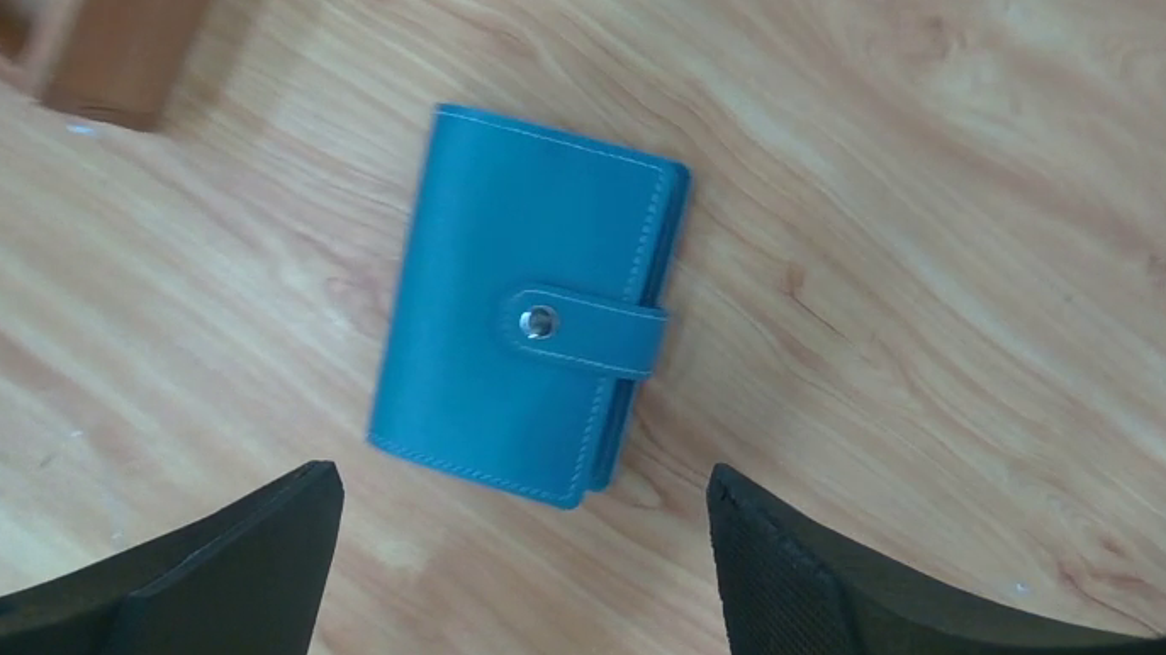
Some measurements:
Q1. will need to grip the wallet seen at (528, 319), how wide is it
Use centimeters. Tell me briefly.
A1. About 7.8 cm across.

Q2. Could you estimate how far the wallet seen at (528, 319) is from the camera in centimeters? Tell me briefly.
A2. 20.7 cm from the camera.

